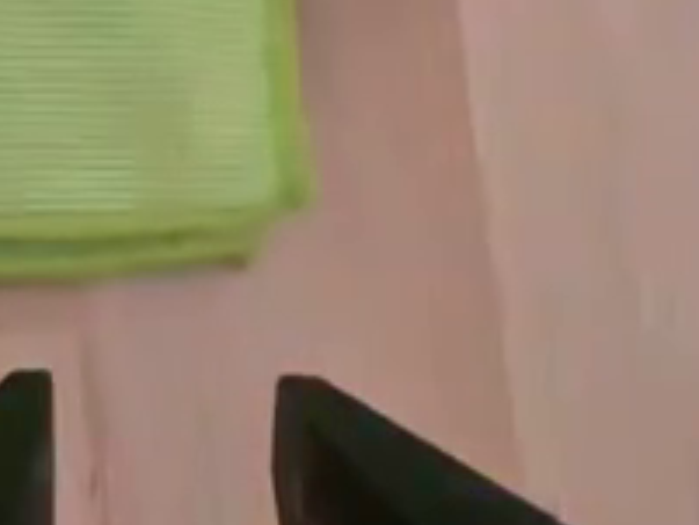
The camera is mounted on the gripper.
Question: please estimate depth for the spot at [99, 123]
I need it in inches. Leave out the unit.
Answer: 8.1

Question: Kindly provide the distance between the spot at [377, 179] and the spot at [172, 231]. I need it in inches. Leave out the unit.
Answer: 2.0

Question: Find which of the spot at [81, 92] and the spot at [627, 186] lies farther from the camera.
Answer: spot at [627, 186]

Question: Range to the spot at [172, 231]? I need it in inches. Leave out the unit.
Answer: 8.2

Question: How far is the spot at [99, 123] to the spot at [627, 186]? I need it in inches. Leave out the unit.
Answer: 5.0

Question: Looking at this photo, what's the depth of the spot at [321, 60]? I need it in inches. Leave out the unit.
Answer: 9.2

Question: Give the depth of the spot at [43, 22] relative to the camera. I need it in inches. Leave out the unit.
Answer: 7.9

